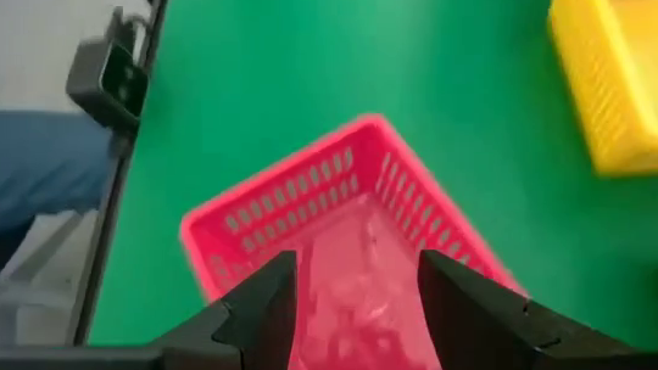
Q: Please estimate how far the point at (7,66) lies from the point at (567,351). (Unit: centimeters)
A: 194.0cm
Q: Please estimate how far the point at (646,67) lies from the point at (79,194). (Unit: centimeters)
A: 66.8cm
Q: Please estimate how far the point at (418,168) lies from the point at (154,37). (Unit: centimeters)
A: 26.0cm
Q: how about the point at (154,37), is it farther than 60cm from the camera
A: no
Q: I need to know which is nearer the camera, the point at (7,66) or the point at (567,351).
A: the point at (567,351)
Q: Depth to the point at (79,194), please. (Unit: centimeters)
A: 58.4cm
Q: the point at (389,149) vs the point at (646,67), which is further away
A: the point at (646,67)
